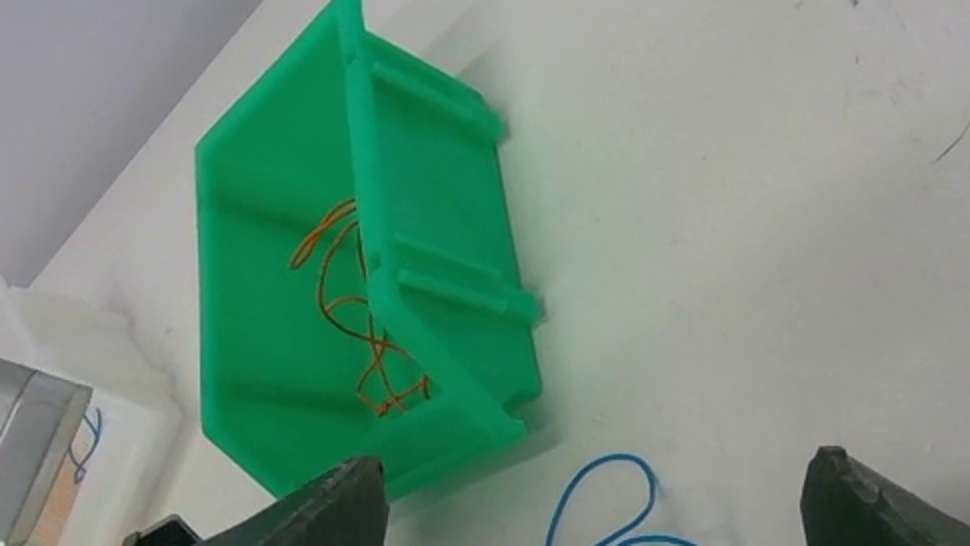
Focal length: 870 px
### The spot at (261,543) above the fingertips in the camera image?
No.

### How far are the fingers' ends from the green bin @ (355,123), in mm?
209 millimetres.

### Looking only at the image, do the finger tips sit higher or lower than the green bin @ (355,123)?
Lower.

